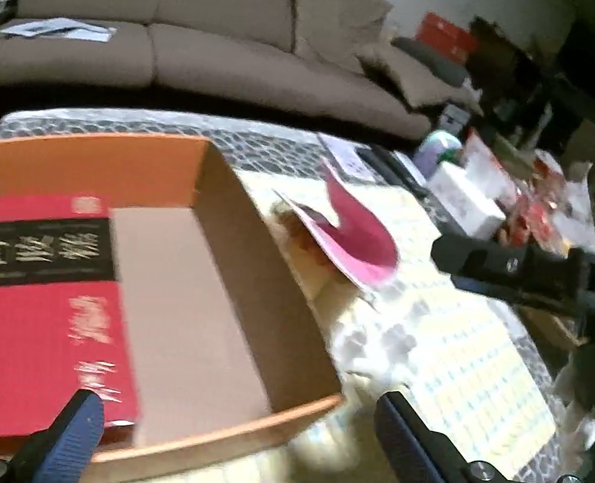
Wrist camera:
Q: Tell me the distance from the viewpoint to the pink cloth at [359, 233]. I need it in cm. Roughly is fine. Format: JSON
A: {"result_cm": 36}
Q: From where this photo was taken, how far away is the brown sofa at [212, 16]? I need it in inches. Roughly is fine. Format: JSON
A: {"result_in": 53}
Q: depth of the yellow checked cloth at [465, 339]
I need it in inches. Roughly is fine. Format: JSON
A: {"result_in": 19}
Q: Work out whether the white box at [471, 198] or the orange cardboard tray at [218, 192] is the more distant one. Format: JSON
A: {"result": "white box"}
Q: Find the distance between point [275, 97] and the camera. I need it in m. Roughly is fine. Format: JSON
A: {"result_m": 1.17}
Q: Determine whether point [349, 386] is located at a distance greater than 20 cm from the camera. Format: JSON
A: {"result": true}
